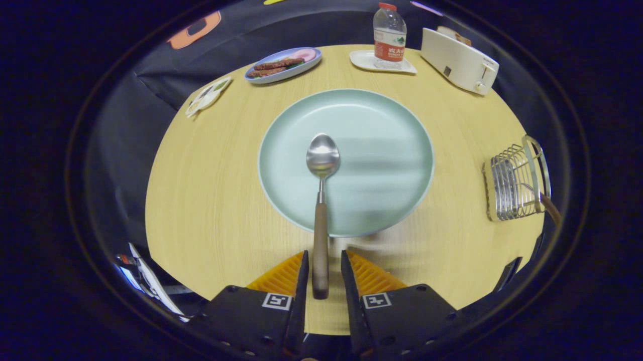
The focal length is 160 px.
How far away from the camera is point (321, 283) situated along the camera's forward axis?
0.102 metres

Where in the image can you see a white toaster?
(459, 60)

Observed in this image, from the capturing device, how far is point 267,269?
0.512 feet

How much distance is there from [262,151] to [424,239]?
0.708 ft

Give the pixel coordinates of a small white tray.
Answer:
(369, 61)

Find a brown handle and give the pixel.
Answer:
[551,208]

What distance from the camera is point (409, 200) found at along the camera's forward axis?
0.146 metres

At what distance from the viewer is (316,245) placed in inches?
4.80

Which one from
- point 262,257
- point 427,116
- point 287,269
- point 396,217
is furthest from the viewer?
point 427,116

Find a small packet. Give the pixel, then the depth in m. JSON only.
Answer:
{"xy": [207, 95], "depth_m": 0.300}

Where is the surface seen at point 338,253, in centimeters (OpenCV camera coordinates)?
(1.3, 8.3, 15.2)

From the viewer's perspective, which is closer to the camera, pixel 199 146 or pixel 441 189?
pixel 441 189

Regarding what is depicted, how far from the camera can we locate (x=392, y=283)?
3.20 inches

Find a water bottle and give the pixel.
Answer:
(389, 35)

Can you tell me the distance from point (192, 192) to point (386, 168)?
12.07 inches

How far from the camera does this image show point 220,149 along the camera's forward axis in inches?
9.02

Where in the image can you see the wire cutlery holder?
[515, 184]

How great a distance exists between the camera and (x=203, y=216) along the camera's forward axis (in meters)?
0.193

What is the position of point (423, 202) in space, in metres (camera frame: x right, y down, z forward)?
(0.107, 0.024, 0.154)

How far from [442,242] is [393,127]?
0.171 metres

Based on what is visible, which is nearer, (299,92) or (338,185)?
(338,185)

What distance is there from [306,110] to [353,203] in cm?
15.4

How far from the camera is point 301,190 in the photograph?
0.572ft
